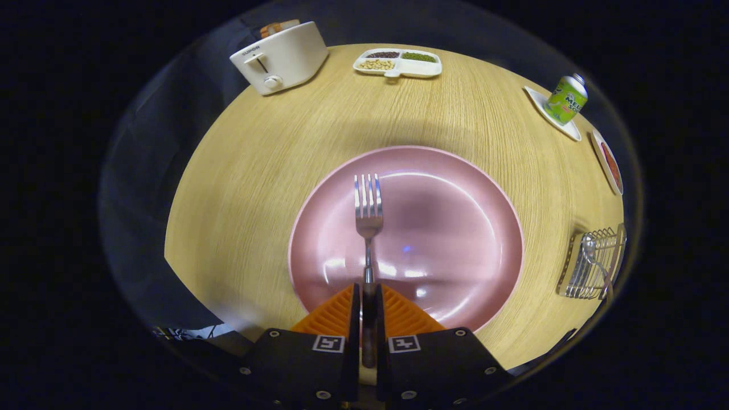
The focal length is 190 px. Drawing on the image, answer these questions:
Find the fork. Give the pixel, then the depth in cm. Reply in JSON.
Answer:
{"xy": [368, 213], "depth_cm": 17.0}

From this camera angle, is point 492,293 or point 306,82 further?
point 306,82

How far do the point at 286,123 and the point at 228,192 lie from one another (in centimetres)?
14.8

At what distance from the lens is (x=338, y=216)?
0.581ft

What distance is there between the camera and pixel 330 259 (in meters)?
0.17

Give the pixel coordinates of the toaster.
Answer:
(280, 57)

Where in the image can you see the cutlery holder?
(595, 263)

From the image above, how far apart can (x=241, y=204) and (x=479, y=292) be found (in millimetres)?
305

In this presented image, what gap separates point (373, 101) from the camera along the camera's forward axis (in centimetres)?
22.0

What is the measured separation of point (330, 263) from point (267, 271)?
3.45 inches

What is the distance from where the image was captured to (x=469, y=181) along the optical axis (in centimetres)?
15.4

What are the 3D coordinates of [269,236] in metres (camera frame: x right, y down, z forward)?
(-0.116, 0.032, 0.195)

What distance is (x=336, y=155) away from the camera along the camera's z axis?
0.667ft

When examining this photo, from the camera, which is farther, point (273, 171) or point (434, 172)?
point (273, 171)

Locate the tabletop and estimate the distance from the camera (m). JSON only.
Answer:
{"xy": [273, 148], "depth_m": 0.223}

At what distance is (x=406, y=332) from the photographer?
2.95 inches

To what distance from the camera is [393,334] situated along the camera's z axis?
0.07 m

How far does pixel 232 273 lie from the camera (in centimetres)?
19.4

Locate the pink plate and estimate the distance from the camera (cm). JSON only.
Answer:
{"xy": [455, 193], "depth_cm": 16.4}

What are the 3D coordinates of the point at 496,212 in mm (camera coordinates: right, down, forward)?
(119, 0, 145)

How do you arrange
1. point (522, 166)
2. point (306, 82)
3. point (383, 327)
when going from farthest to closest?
point (306, 82) > point (522, 166) > point (383, 327)

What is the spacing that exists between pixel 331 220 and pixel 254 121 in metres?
0.27
